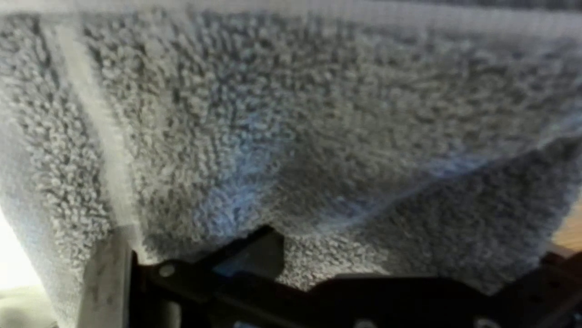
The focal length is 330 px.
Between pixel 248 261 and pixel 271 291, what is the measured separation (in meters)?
0.01

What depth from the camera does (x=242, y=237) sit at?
0.370 ft

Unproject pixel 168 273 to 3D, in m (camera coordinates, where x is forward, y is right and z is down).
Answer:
(0.094, -0.035, 0.031)

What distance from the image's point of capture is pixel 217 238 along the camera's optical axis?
11.8 centimetres

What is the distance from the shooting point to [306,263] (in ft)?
0.42

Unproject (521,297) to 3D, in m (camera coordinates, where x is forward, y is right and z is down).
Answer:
(0.079, 0.054, 0.031)

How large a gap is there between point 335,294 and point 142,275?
54 mm

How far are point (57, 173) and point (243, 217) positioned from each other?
0.195 ft

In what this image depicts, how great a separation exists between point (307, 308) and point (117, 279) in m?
0.05

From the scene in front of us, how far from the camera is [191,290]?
0.294ft

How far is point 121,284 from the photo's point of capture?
0.295ft

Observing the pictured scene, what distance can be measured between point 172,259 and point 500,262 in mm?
96

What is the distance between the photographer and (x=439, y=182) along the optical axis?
0.316 ft

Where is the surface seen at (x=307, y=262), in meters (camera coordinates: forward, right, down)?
(0.128, 0.006, 0.037)

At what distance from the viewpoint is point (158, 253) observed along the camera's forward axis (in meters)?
0.10

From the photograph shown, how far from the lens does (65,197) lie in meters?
0.10

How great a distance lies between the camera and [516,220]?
9.5cm
